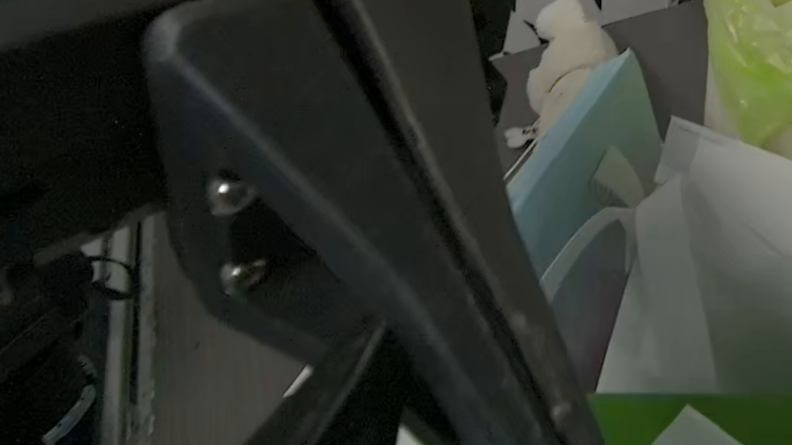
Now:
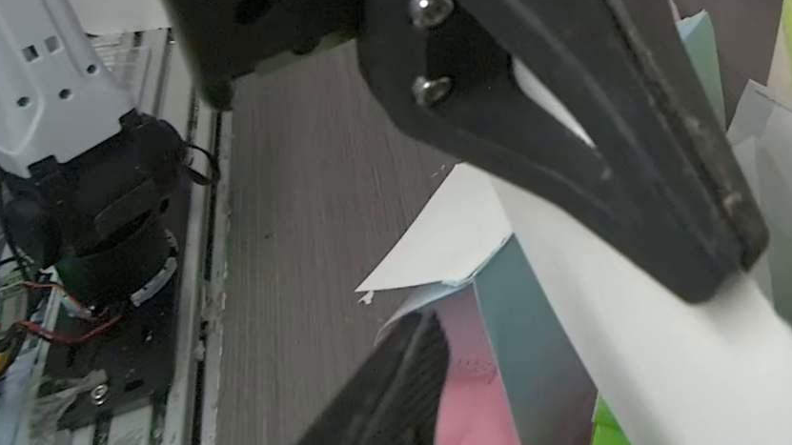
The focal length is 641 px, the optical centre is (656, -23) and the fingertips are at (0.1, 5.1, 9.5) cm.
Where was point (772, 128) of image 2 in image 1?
[699, 163]
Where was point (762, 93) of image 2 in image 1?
[688, 128]
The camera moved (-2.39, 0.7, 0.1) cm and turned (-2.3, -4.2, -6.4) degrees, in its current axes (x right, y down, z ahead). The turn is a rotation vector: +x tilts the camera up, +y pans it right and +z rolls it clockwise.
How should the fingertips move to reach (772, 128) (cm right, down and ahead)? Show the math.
Match in image 1: (699, 163)
Lens distortion: small
Without the rotation = (699, 163) rotated by (2.3, 4.2, 6.4) degrees = (726, 143)
Shift in x = 726 - 772 = -46 px
Pixels from centre = 726 - 656 = 70 px
Depth = (focal length * move right - pixels from centre * move ahead) / shift = (641 * (-2.39) - 70 * 0.1) / (-46) = (-1531.99 - 7) / (-46) = -1538.99 / (-46) = 33.5 cm
Right of the camera ~ 6.1 cm
Down from the camera ~ 7.3 cm
Offset = (right, down, depth) - fingertips = (6.1, 7.3, 33.5) - (0.1, 5.1, 9.5) = (6.0, 2.2, 24.0) cm
Between the fingers? no
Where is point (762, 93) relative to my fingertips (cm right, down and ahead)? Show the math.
Match in image 1: (688, 128)
Lens distortion: small
Without the rotation = (688, 128) rotated by (2.3, 4.2, 6.4) degrees = (719, 107)
Shift in x = 719 - 762 = -43 px
Pixels from centre = 719 - 656 = 63 px
Depth = (focal length * move right - pixels from centre * move ahead) / shift = (641 * (-2.39) - 63 * 0.1) / (-43) = (-1531.99 - 6.3) / (-43) = -1538.29 / (-43) = 35.8 cm
Right of the camera ~ 5.9 cm
Down from the camera ~ 6.1 cm
Offset = (right, down, depth) - fingertips = (5.9, 6.1, 35.8) - (0.1, 5.1, 9.5) = (5.8, 1.0, 26.3) cm
Between the fingers? no
